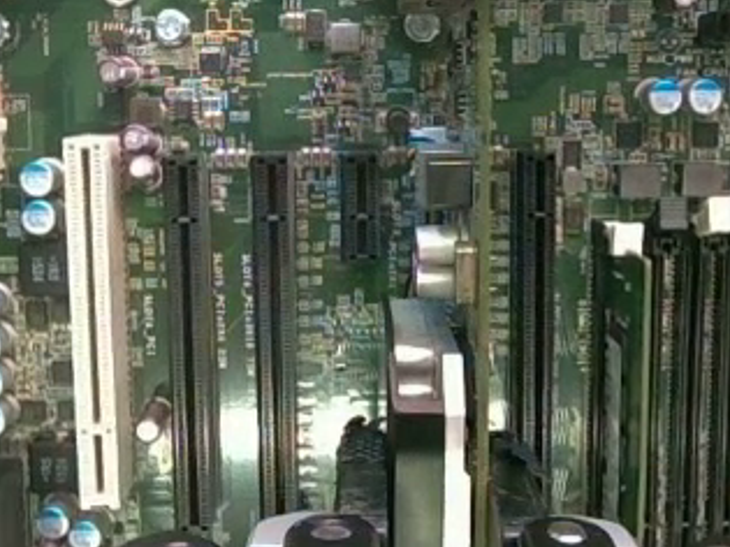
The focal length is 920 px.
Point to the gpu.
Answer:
[425,420]

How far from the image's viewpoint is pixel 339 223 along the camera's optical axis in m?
0.22

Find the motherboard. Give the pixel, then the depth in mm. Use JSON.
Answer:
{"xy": [619, 77], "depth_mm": 212}

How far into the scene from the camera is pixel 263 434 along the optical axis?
22.8 cm

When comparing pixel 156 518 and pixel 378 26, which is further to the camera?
pixel 156 518

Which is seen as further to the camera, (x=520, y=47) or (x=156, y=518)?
(x=156, y=518)

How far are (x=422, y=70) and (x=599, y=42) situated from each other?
42 millimetres

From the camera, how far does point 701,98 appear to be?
20.9cm

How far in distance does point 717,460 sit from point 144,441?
14.0cm

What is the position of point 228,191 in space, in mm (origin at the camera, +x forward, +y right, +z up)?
(217, -32, 20)

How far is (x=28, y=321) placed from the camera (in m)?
0.22

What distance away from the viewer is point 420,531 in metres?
0.14

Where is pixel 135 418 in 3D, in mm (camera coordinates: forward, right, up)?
(225, -55, -34)

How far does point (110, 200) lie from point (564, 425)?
12.1 centimetres

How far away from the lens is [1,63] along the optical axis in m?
0.21

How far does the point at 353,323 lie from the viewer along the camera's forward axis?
22.3 cm

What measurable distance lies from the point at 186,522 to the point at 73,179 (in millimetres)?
88

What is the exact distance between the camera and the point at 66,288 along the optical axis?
0.22 metres
